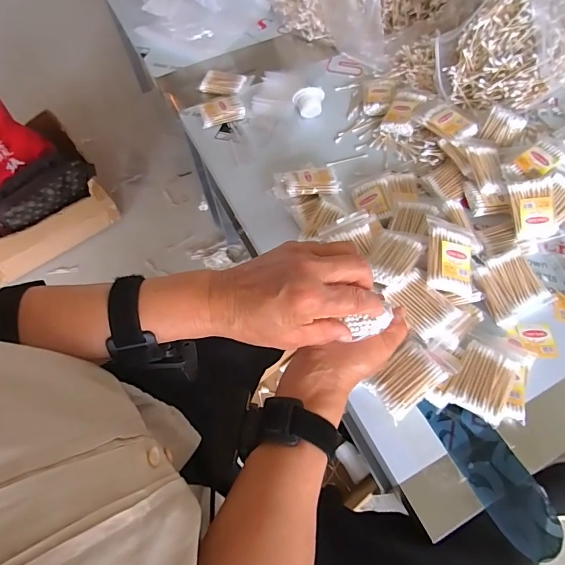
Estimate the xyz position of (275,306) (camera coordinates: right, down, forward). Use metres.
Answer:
(-0.005, 0.016, 0.281)

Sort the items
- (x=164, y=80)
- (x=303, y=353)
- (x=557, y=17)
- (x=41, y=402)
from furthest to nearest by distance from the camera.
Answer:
(x=164, y=80), (x=557, y=17), (x=303, y=353), (x=41, y=402)

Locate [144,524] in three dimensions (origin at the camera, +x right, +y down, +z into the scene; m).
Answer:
(-0.071, 0.124, 0.214)

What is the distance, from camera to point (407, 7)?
77.9 cm

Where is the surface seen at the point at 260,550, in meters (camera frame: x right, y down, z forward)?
(-0.013, 0.163, 0.253)

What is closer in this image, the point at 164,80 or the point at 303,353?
the point at 303,353

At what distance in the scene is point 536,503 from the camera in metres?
0.404

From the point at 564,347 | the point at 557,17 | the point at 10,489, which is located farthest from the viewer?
the point at 557,17

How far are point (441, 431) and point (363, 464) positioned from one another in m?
0.423

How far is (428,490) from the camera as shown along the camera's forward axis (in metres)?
0.420

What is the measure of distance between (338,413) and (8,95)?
2.034 m

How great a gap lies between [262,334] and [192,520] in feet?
0.399

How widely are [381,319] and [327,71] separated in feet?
1.937

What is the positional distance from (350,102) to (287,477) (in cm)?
62.6

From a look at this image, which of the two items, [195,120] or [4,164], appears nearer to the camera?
[195,120]

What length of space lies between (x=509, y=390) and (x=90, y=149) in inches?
54.19

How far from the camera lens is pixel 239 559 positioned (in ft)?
0.825

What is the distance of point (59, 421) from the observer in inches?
8.66

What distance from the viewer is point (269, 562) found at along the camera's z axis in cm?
24.7

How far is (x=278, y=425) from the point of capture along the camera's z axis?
300 mm

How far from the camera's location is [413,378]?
44.0 centimetres

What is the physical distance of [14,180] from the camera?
1.027 m

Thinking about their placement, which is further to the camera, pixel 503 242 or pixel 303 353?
pixel 503 242
